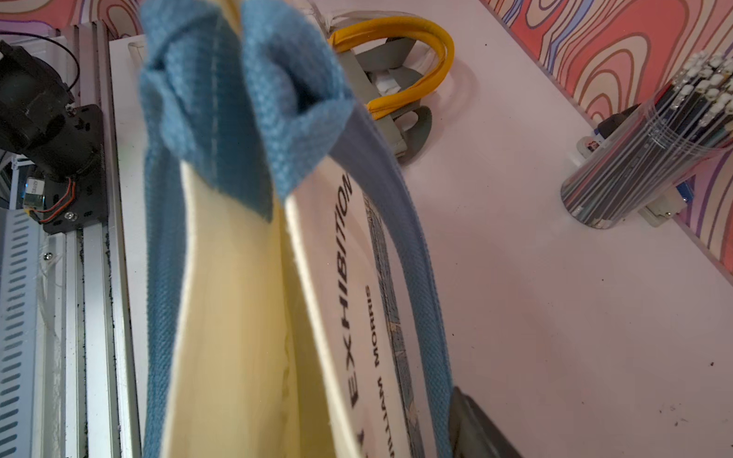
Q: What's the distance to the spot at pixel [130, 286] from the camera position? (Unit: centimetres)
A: 36.2
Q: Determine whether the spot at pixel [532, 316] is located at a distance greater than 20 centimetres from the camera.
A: yes
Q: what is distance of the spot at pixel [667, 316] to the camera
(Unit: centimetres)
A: 38.7
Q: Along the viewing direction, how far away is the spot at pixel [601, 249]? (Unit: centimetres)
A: 42.2
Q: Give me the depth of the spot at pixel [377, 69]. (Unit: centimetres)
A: 52.0
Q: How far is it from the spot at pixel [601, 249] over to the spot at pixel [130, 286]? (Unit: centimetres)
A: 59.4
